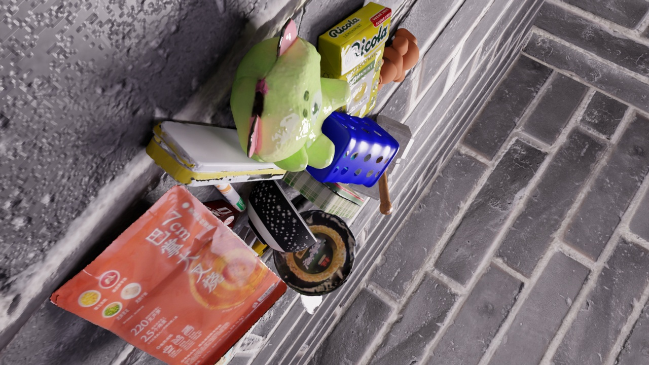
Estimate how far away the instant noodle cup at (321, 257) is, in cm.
80.2
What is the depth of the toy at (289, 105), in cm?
50.6
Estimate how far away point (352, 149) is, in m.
0.608
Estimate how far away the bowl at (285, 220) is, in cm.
66.9
